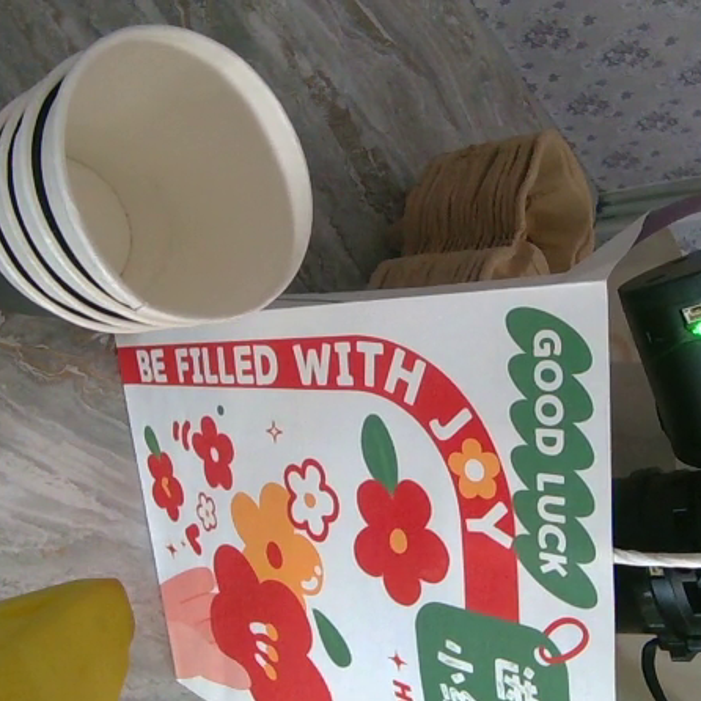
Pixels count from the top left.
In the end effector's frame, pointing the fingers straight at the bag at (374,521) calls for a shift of 2 cm to the left and 8 cm down.
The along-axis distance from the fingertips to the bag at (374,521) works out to 12 cm.
